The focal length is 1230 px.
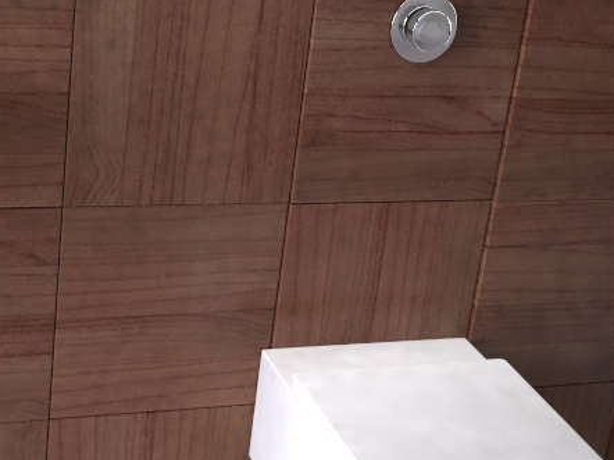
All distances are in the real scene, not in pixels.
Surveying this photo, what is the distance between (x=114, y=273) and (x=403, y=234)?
1.39 ft

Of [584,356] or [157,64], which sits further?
[584,356]

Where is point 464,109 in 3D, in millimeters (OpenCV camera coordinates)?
(221, -171, 1742)

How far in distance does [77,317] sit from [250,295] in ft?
0.81

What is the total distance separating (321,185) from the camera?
1.71 metres

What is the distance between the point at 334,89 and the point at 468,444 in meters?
0.49

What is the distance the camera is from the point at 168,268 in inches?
66.1

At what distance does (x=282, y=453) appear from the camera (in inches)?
67.4

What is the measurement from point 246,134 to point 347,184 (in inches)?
6.8

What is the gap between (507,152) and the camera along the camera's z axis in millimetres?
1787

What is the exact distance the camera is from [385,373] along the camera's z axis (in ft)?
5.61

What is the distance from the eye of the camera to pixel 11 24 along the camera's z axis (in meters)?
1.47

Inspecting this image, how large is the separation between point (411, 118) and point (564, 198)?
0.97 feet

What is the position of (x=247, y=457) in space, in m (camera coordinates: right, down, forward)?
(-0.09, 0.34, 1.85)

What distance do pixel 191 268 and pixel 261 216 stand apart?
12cm

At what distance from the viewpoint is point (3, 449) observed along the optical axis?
1.70m

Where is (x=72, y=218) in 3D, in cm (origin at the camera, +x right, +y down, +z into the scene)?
(-31, -1, 160)

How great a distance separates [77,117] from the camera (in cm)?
155

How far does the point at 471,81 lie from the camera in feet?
5.67

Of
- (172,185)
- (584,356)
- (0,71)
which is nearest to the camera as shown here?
(0,71)

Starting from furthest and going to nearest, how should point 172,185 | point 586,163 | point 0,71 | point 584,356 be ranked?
1. point 584,356
2. point 586,163
3. point 172,185
4. point 0,71

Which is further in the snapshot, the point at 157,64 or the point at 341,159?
the point at 341,159

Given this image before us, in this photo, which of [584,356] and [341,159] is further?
[584,356]
